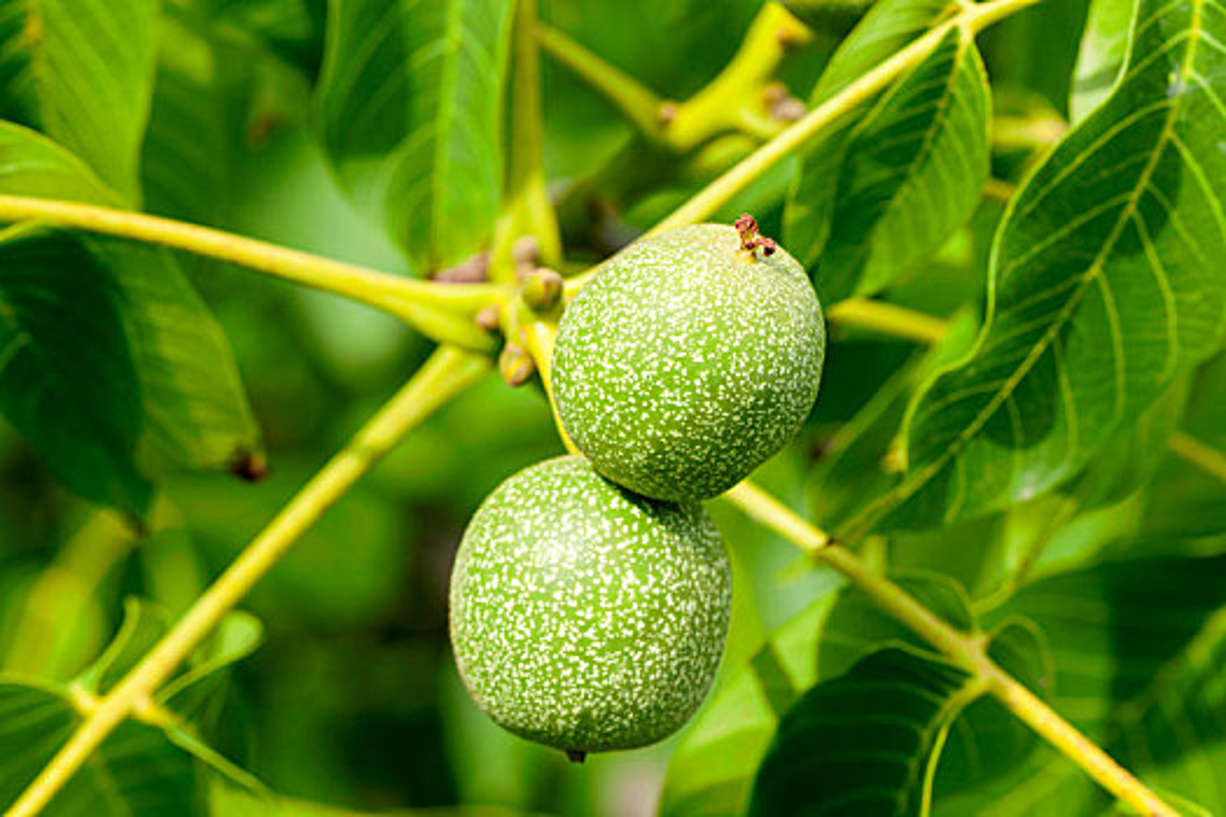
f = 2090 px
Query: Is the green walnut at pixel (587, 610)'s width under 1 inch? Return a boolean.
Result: false
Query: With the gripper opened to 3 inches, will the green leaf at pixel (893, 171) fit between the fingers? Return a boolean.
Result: true
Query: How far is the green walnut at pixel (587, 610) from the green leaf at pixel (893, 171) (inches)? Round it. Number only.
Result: 4
